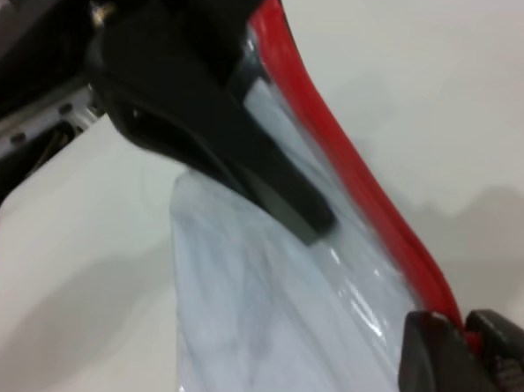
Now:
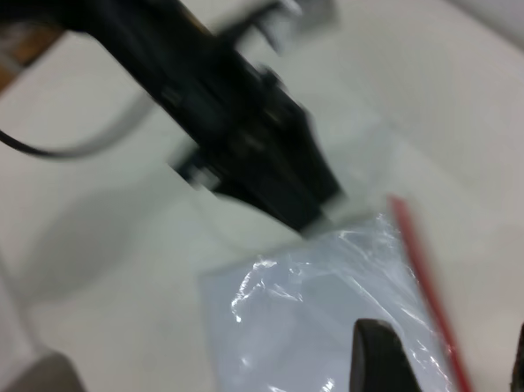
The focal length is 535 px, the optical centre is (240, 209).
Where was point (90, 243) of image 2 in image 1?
[58, 290]
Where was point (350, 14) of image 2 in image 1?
out of view
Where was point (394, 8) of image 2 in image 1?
out of view
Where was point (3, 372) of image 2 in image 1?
out of view
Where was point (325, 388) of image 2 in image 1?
out of view
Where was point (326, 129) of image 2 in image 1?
[416, 111]
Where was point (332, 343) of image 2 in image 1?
out of view
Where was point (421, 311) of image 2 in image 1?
out of view
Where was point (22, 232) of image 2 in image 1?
out of view
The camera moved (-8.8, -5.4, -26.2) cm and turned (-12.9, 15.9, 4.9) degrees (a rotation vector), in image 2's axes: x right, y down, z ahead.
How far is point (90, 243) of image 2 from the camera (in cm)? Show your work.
In image 1: (58, 290)
Lens distortion: small
Corrected for the turn = (58, 290) rotated by (12.9, -15.9, -4.9) degrees = (-123, 195)
Parallax in x = -123 − 90 = -213 px
Pixels from centre = -123 − 240 = -363 px
Depth = (focal length × move right − pixels from centre × move ahead) ÷ parallax = (535 × (-8.8) − (-363) × (-26.2)) ÷ (-213) = (-4708 − 9510.6) ÷ (-213) = -14218.6 ÷ (-213) = 66.8 cm
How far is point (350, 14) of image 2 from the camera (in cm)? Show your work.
In image 1: out of view, so can't triangulate
Depth ≈ 63.2 cm
